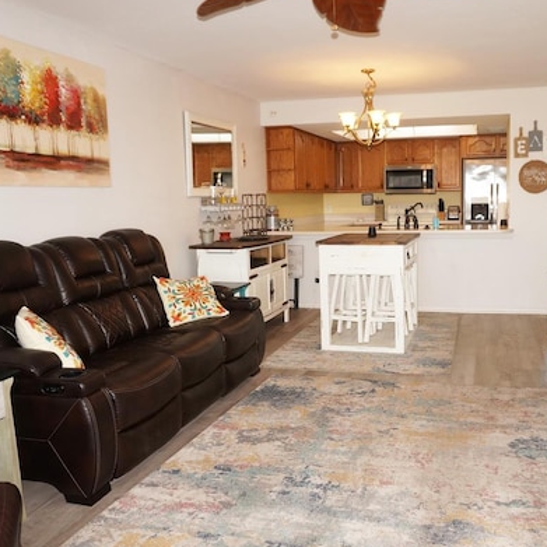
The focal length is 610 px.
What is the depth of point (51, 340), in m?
2.834
